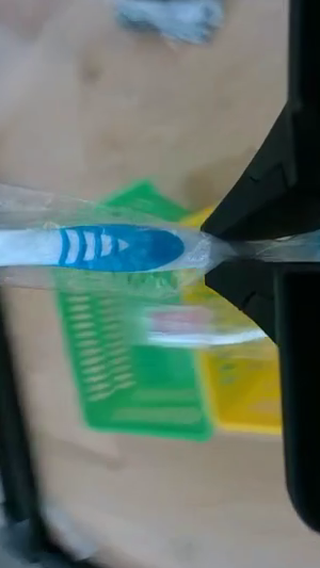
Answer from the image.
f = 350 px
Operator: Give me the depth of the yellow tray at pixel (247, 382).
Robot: 20.6cm.
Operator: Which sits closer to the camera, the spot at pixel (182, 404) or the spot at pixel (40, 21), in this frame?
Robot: The spot at pixel (182, 404).
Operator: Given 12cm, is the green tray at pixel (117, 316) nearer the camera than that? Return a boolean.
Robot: False
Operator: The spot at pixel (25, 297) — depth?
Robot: 38.5cm.
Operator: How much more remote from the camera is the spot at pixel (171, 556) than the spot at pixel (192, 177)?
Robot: 5.3cm.
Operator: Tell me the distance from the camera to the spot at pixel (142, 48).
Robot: 25.6cm.
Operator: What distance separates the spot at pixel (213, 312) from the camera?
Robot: 17.5cm.
